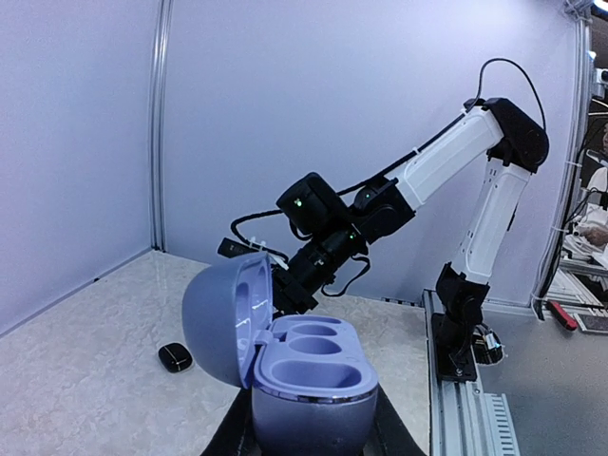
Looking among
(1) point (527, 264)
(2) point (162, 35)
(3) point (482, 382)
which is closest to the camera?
(3) point (482, 382)

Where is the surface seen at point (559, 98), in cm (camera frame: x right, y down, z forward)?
(55.6, -28.5, 54.9)

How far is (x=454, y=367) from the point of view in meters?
0.482

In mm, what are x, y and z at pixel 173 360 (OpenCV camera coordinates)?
(-193, 193, 441)

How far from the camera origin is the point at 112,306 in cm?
57.6

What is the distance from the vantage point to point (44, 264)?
543 millimetres

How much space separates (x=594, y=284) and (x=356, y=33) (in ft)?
3.910

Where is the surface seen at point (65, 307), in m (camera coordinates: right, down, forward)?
(-0.478, 0.156, 0.538)

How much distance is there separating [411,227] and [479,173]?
0.641 ft

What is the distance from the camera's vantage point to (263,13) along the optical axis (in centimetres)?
67.0

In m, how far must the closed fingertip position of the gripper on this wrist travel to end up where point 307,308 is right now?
0.331

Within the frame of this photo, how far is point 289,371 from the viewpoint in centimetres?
7.0

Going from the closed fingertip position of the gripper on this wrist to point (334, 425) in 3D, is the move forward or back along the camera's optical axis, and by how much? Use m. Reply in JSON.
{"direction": "back", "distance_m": 0.034}

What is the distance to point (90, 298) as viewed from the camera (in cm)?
58.7

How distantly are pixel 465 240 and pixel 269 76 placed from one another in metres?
0.545

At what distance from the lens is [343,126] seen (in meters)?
0.706

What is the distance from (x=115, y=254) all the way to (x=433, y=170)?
75.1 centimetres

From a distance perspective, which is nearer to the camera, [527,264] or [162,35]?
[527,264]

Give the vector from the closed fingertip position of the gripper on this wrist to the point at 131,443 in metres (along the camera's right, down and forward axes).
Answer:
(-0.209, 0.207, 0.214)

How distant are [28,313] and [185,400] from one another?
1.368 feet

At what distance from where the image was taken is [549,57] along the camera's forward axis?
528 mm

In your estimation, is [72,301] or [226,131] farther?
[226,131]

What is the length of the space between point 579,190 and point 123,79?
3.543ft

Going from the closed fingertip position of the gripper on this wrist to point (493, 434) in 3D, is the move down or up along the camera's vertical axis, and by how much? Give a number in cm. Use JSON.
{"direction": "down", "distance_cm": 23.2}

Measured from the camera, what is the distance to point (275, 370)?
0.227ft

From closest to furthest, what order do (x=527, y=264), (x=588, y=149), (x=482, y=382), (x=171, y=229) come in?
1. (x=482, y=382)
2. (x=588, y=149)
3. (x=527, y=264)
4. (x=171, y=229)

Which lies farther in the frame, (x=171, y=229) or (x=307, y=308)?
(x=171, y=229)
